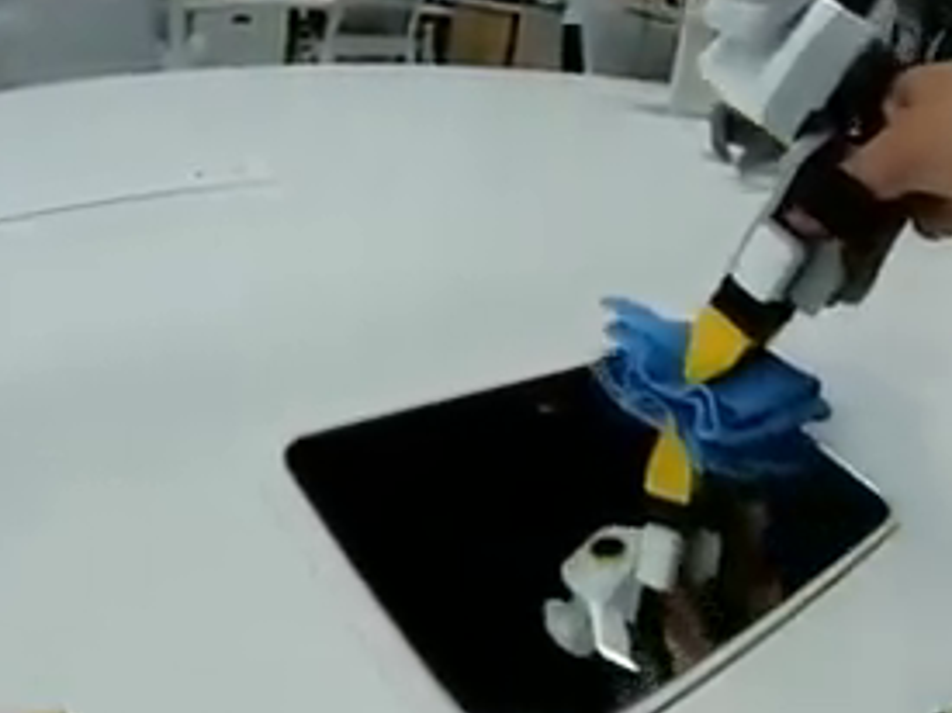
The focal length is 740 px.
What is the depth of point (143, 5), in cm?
112.8
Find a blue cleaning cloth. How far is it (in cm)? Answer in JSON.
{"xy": [746, 420], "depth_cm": 32.0}
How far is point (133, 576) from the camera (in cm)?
22.9
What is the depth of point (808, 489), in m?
0.321
